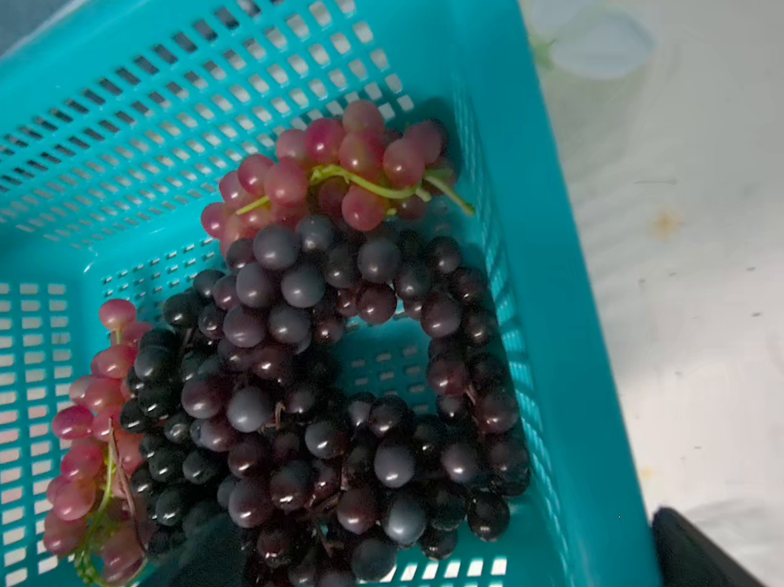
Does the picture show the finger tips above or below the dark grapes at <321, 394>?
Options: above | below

below

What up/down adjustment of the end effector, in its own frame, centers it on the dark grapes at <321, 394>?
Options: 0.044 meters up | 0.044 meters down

0.044 meters down

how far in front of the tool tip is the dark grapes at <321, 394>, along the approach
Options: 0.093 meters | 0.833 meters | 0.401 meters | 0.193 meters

0.093 meters

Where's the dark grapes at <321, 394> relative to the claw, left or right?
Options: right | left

left

